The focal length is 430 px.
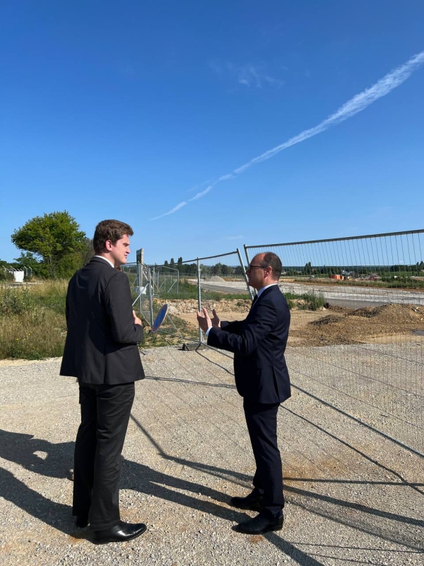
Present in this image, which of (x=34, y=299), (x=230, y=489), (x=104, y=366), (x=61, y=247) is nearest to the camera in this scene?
(x=104, y=366)

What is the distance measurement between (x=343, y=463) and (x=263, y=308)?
7.09 ft

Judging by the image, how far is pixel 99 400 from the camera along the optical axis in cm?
293

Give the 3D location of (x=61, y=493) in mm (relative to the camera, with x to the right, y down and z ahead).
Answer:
(-1293, 1802, 3668)

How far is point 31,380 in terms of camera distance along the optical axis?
750 centimetres

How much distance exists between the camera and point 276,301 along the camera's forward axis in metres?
3.08

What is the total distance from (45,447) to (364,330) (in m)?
4.70

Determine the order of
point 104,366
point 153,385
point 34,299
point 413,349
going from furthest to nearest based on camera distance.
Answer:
point 34,299 → point 153,385 → point 413,349 → point 104,366

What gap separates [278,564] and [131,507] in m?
1.28

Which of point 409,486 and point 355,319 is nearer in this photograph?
point 409,486

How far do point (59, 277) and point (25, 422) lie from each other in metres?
25.5

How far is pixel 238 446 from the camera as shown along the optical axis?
4.58 meters

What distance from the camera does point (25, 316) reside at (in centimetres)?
1108

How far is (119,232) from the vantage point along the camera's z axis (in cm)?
309

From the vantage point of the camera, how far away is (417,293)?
13.1ft

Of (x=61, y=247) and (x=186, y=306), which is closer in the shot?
(x=186, y=306)

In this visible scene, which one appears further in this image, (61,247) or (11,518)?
(61,247)

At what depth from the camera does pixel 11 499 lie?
356 centimetres

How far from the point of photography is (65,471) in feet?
13.4

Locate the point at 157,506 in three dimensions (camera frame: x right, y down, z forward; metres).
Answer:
(-0.44, 1.79, 3.42)

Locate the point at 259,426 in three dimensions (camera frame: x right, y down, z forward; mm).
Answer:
(346, 1037, 3102)

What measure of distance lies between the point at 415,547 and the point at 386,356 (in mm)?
2537

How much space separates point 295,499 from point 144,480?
1.33m
